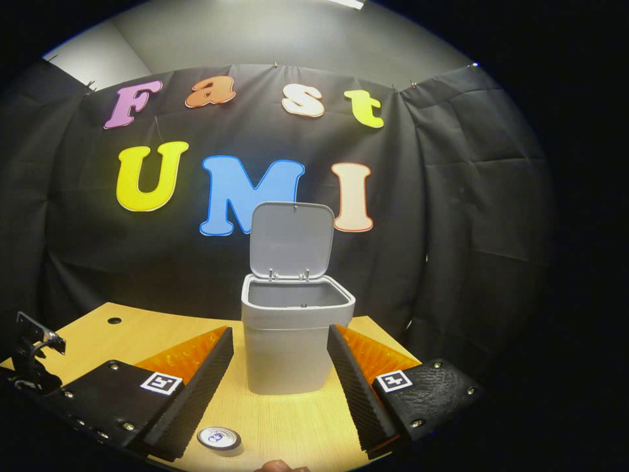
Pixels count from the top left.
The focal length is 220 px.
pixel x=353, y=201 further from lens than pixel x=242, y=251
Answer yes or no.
Yes.
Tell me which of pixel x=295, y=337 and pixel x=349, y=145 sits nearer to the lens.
I'd say pixel x=295, y=337.
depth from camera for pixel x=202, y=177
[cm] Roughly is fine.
I'd estimate 59 centimeters.
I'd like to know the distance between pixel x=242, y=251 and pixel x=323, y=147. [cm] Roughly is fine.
They're about 52 centimeters apart.
